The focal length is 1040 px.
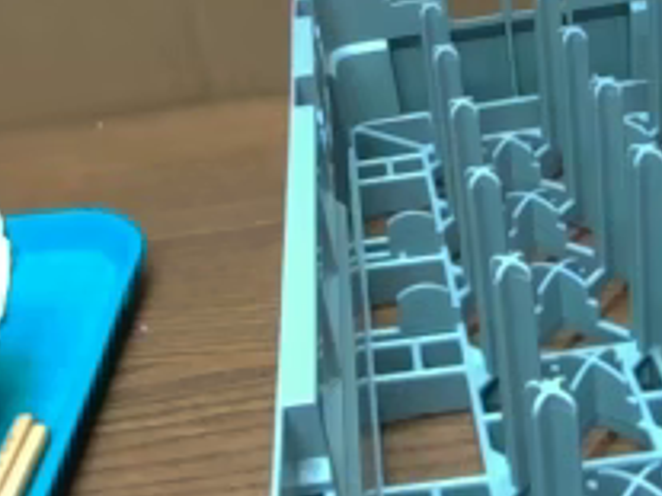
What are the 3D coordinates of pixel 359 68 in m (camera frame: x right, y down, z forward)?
(0.014, -0.090, 0.512)

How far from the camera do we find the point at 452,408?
365 mm

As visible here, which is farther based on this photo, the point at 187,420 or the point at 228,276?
the point at 228,276

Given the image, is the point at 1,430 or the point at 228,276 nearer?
the point at 1,430

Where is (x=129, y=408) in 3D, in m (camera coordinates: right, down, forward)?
(-0.076, 0.060, 0.406)

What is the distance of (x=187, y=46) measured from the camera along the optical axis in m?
0.63

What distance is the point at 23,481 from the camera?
361 millimetres

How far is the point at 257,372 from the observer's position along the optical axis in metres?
0.41

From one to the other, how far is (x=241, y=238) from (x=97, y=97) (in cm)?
21.0

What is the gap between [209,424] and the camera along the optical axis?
39.1 cm

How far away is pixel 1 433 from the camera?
39.9 cm

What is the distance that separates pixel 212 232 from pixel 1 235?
0.321 feet

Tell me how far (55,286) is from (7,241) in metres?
0.04

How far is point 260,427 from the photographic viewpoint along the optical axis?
384 mm

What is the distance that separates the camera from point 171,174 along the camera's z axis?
0.57m

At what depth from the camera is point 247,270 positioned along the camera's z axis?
1.552 feet

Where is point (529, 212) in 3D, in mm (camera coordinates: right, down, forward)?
(84, -16, 440)

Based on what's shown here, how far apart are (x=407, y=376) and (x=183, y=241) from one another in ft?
0.59

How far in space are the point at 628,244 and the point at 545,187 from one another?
0.08 meters

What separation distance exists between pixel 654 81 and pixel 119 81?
33.1cm
